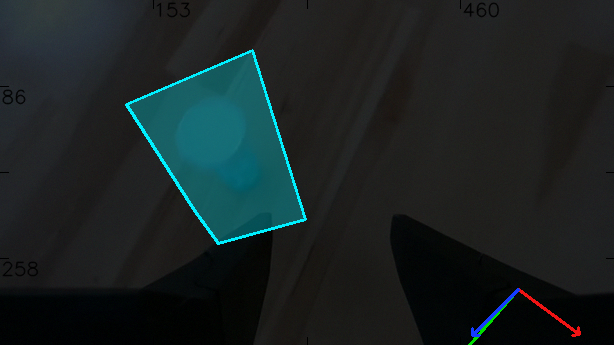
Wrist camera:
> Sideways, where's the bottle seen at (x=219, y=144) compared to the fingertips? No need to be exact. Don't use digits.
left: five centimetres
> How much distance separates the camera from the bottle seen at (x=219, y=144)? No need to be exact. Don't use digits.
twelve centimetres
